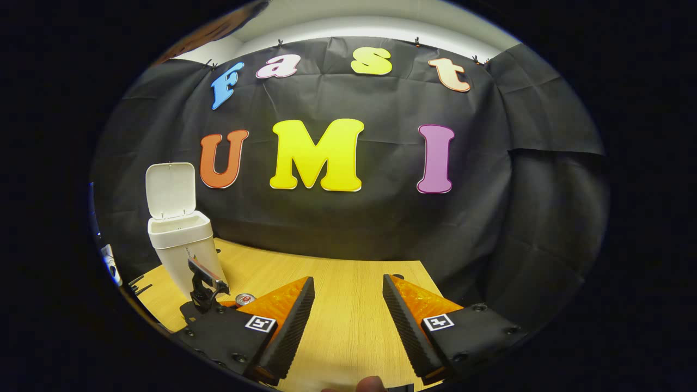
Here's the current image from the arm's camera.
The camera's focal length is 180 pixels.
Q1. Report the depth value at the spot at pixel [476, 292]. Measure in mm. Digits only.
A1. 668

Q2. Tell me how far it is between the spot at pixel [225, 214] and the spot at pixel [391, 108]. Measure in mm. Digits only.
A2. 921

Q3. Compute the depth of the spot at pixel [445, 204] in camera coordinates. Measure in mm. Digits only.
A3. 663

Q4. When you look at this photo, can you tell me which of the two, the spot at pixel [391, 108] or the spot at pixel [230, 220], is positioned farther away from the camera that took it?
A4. spot at pixel [230, 220]

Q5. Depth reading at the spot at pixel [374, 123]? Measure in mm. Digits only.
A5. 612

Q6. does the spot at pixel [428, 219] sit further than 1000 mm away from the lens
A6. No.

